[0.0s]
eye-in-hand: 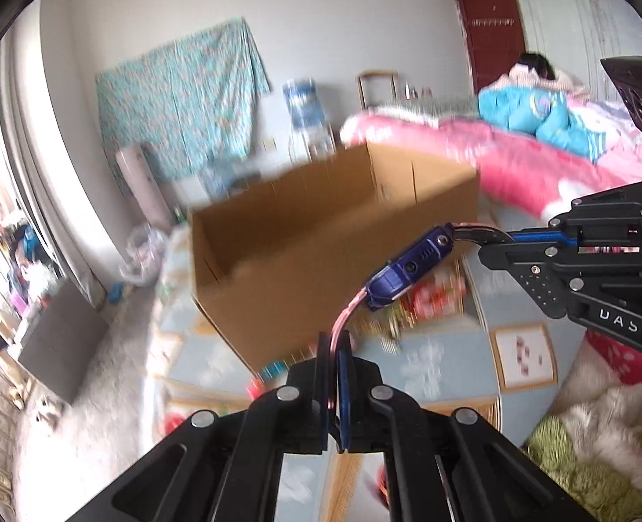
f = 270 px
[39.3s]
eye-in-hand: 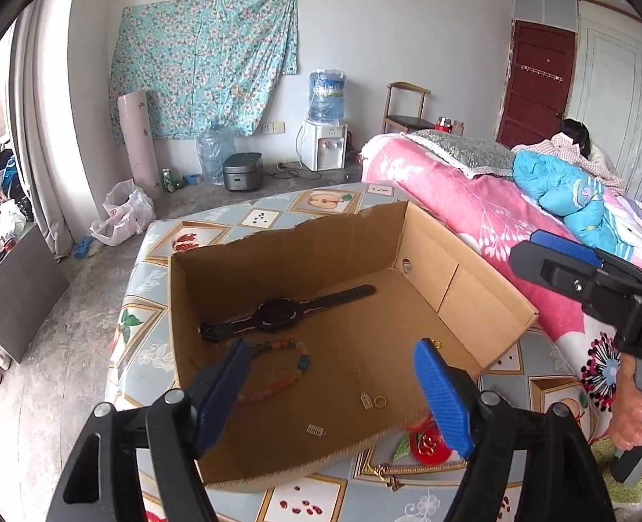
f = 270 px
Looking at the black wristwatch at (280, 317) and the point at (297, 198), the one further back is the point at (297, 198).
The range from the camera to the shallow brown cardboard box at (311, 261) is 0.32 metres.
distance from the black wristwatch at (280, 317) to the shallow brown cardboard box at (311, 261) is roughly 0.07 metres
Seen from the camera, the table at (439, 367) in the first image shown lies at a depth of 0.21 metres.
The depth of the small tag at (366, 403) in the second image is 0.24 metres.
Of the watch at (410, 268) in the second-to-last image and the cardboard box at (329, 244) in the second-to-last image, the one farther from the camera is the cardboard box.
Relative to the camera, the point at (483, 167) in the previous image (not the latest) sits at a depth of 0.46 metres.
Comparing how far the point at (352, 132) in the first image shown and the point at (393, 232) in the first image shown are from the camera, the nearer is the point at (393, 232) in the first image shown.
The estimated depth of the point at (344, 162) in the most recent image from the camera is 1.94 metres.
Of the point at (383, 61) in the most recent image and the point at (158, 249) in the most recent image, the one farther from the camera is the point at (383, 61) in the most recent image.
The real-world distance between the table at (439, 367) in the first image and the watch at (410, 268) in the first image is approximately 0.16 metres.
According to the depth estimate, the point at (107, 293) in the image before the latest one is 1.43 metres from the camera.
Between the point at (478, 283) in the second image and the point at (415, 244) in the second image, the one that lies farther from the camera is the point at (415, 244) in the second image.
